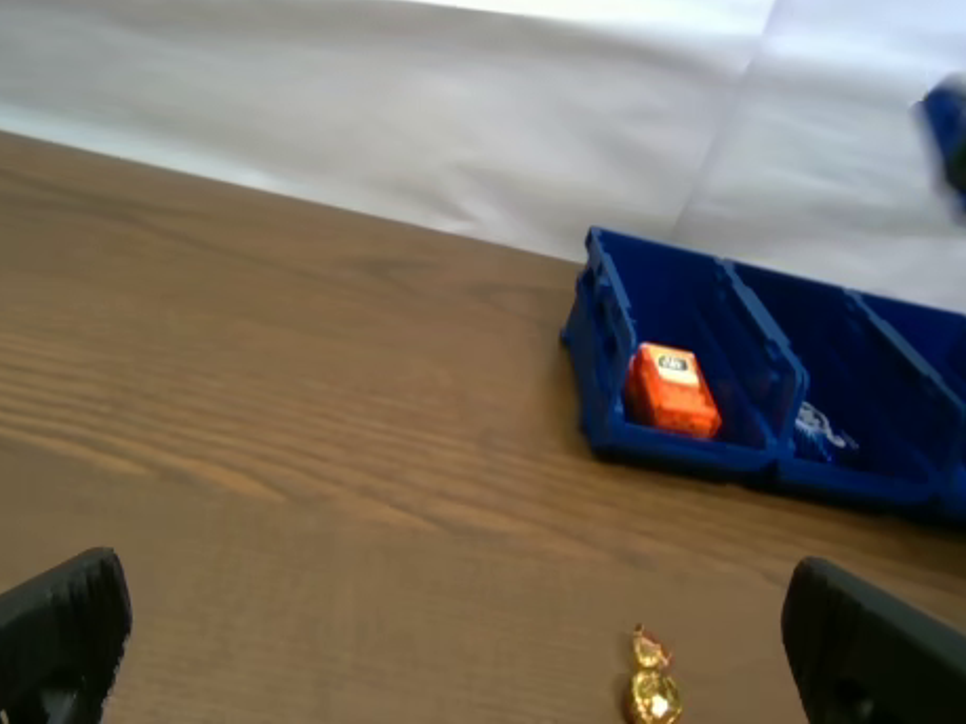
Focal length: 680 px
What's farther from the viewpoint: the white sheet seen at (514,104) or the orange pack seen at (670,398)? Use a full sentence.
Between the orange pack seen at (670,398) and the white sheet seen at (514,104), the one that lies farther from the camera is the white sheet.
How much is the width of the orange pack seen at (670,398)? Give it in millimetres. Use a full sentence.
The estimated width of the orange pack seen at (670,398) is 47 millimetres.
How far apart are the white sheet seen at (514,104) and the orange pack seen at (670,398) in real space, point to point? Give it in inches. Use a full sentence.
The segment joining the white sheet seen at (514,104) and the orange pack seen at (670,398) has a length of 11.1 inches.
